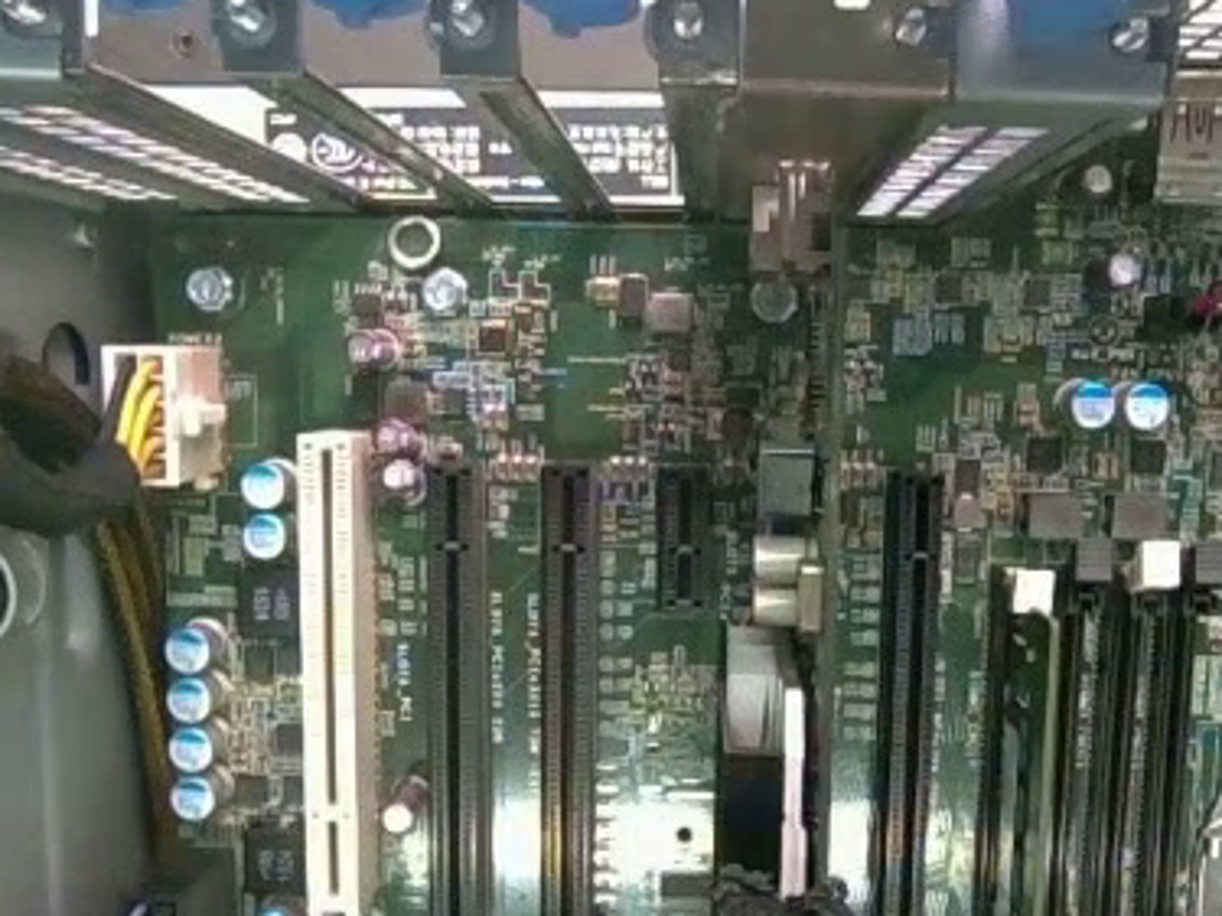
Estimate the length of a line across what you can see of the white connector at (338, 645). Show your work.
Real size ≈ 8.5 cm
Edge pixels: (334, 431), (345, 913)
Size in pixels = √((345 − 334)² + (913 − 431)²) = 482 px
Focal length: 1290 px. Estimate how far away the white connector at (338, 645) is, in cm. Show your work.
Distance from the camera = focal length × real size / size in pixels = 1290 × 8.5 / 482 = 22.7 cm
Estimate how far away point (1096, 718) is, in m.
0.236
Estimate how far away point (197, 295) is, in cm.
22.6
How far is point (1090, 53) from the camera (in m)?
0.117
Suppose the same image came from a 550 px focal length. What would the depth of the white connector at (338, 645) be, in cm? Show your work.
Distance from the camera = focal length × real size / size in pixels = 550 × 8.5 / 482 = 9.7 cm
